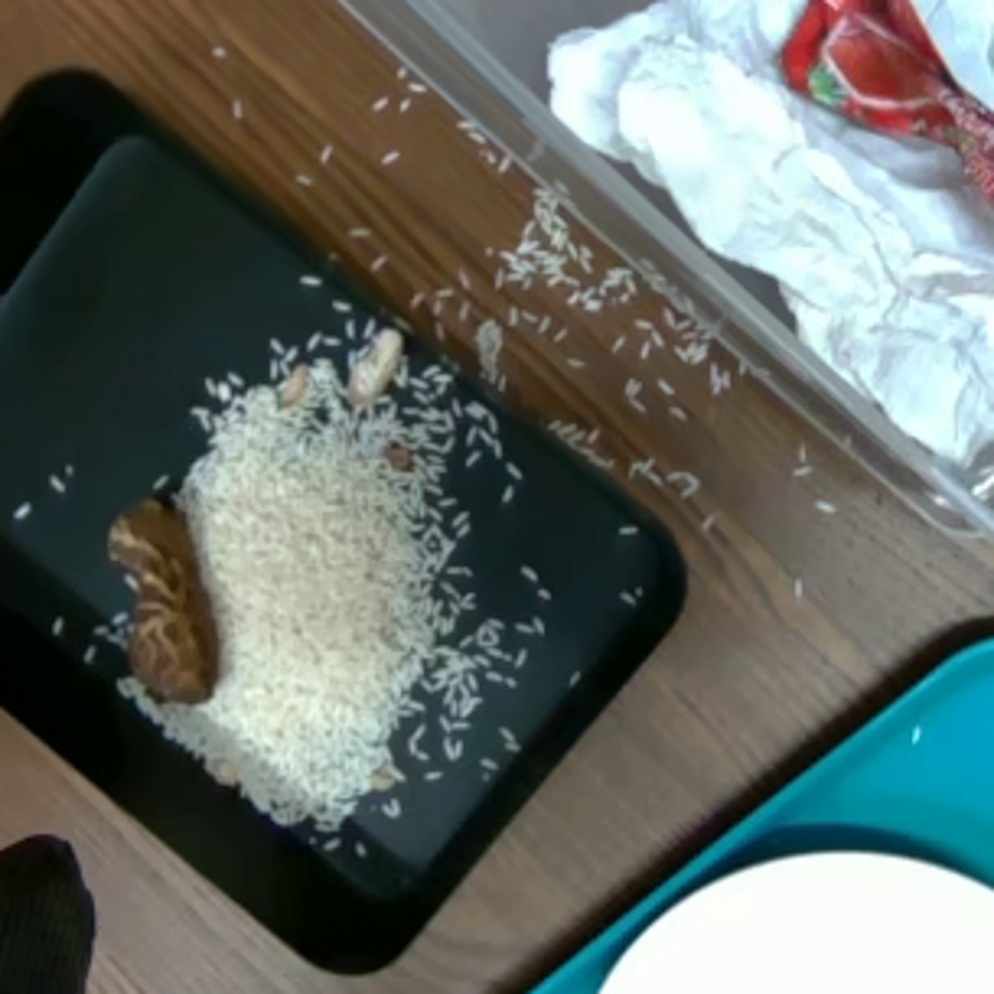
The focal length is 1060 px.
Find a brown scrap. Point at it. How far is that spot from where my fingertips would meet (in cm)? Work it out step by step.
Where the fingertips would meet: pixel (593, 902), depth: about 9.5 cm
Brown scrap: pixel (174, 650), depth: about 36.2 cm
Ahead = object depth - fingertip depth = 36.2 - 9.5 = 26.7 cm
Right of the fingertips: about -14.7 cm
Down from the fingertips: about 0.8 cm
Total distance = sqrt(ahead^2 + right^2 + down^2) = sqrt(26.7^2 + (-14.7)^2 + 0.8^2) = 30.5 cm
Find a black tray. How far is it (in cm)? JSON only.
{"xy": [99, 288], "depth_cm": 37.5}
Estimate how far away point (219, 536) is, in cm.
37.5
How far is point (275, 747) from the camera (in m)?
0.38
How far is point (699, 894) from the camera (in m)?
0.36
